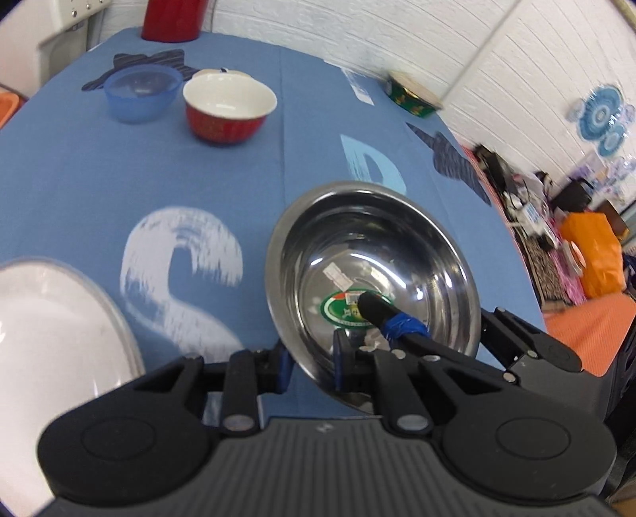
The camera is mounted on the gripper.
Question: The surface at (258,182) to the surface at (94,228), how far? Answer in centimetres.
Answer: They're about 16.9 cm apart.

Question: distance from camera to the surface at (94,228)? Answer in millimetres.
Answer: The surface at (94,228) sits about 189 mm away.

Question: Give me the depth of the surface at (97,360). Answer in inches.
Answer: Estimated at 5.1 in.

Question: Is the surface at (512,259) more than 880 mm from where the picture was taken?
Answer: no

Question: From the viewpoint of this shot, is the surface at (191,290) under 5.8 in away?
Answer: no

